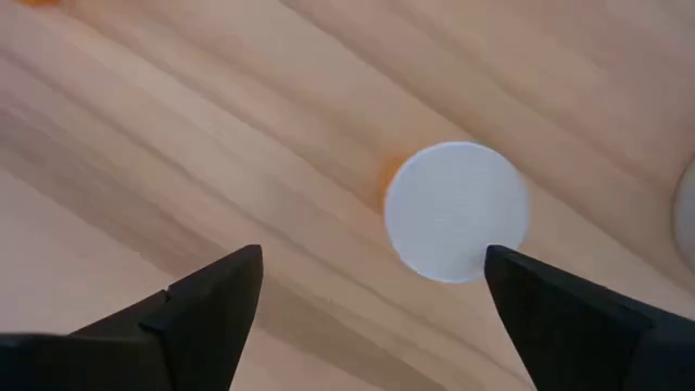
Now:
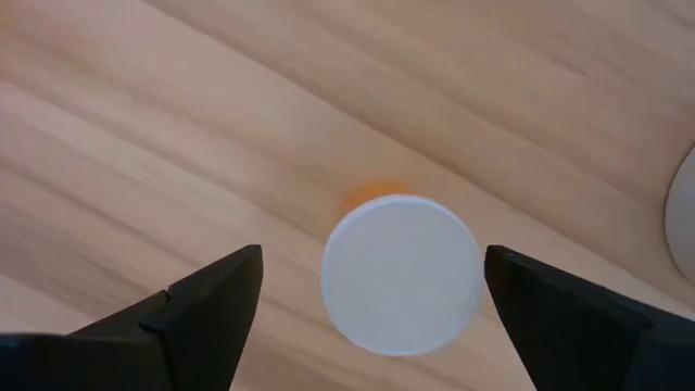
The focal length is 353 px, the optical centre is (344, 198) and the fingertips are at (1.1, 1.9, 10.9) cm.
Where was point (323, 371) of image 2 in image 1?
[350, 325]
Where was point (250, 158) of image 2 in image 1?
[300, 113]
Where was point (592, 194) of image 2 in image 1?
[608, 179]
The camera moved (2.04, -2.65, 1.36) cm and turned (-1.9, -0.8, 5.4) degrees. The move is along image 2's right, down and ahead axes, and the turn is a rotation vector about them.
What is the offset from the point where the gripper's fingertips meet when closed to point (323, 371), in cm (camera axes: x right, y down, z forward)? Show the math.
Match in image 1: (350, 325)
Lens distortion: small
Corrected for the turn = (350, 325) rotated by (1.9, 0.8, -5.4) degrees = (366, 311)
Disparity in y = 311 − 371 = -60 px
Pixels from centre = 311 − 198 = 113 px
Depth = (focal length × move down − pixels from centre × move ahead) / disparity = (353 × (-2.65) − 113 × 1.36) / (-60) = (-935.45 − 153.68) / (-60) = -1089.13 / (-60) = 18.2 cm
Right of the camera = (x − centre x) × depth / focal length = (323 − 344) × 18.2 / 353 = -1.1 cm
Down from the camera = (y − centre y) × depth / focal length = (371 − 198) × 18.2 / 353 = 8.9 cm
From the fingertips = (right, down, depth) − fingertips = (-1.1, 8.9, 18.2) − (1.1, 1.9, 10.9) = (-2.2, 7.0, 7.3) cm
Would the fingertips close on that exact spot? no
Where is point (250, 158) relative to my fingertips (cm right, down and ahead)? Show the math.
Match in image 1: (300, 113)
Lens distortion: small
Corrected for the turn = (300, 113) rotated by (1.9, 0.8, -5.4) degrees = (296, 105)
Disparity in y = 105 − 158 = -53 px
Pixels from centre = 105 − 198 = -93 px
Depth = (focal length × move down − pixels from centre × move ahead) / disparity = (353 × (-2.65) − (-93) × 1.36) / (-53) = (-935.45 − (-126.48)) / (-53) = -808.97 / (-53) = 15.3 cm
Right of the camera = (x − centre x) × depth / focal length = (250 − 344) × 15.3 / 353 = -4.1 cm
Down from the camera = (y − centre y) × depth / focal length = (158 − 198) × 15.3 / 353 = -1.7 cm
From the fingertips = (right, down, depth) − fingertips = (-4.1, -1.7, 15.3) − (1.1, 1.9, 10.9) = (-5.2, -3.6, 4.4) cm
Would the fingertips close on that exact spot? no
